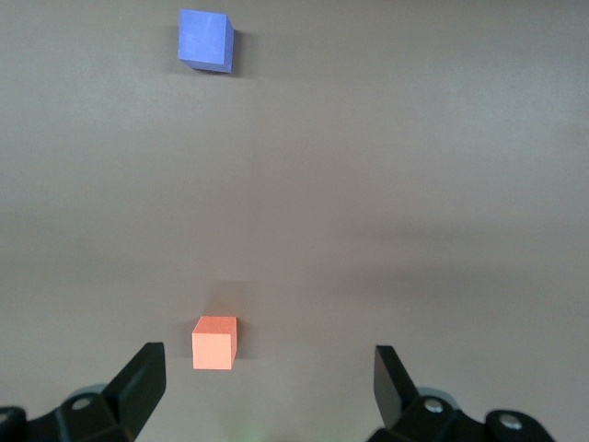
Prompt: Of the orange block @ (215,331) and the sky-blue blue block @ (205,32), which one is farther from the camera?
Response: the orange block

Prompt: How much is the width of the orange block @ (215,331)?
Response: about 2.6 inches

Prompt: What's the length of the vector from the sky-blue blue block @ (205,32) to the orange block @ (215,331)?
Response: about 16.9 inches

